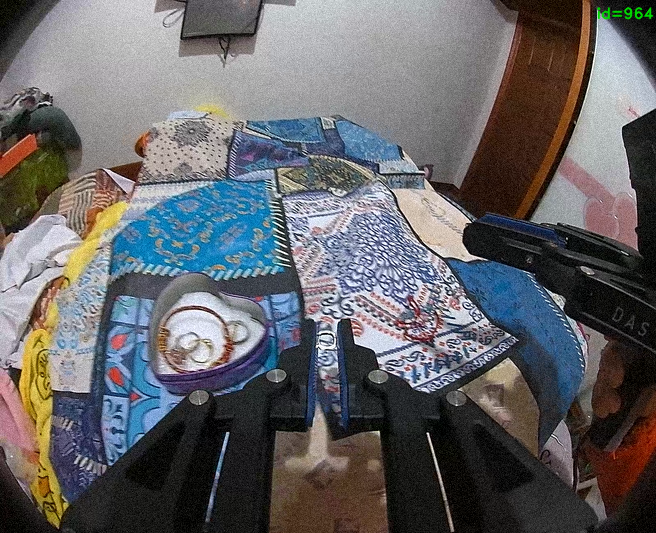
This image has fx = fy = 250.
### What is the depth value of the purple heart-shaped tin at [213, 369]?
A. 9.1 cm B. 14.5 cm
B. 14.5 cm

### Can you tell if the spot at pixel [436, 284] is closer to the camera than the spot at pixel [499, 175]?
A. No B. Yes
B. Yes

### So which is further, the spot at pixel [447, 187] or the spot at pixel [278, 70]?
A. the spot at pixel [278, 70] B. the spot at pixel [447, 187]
B. the spot at pixel [447, 187]

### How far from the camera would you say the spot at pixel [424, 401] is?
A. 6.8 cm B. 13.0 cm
A. 6.8 cm

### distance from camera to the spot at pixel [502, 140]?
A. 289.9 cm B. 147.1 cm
B. 147.1 cm

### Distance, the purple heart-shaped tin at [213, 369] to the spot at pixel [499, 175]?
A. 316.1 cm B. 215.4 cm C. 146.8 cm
B. 215.4 cm

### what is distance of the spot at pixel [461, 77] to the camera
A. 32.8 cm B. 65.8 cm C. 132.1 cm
C. 132.1 cm

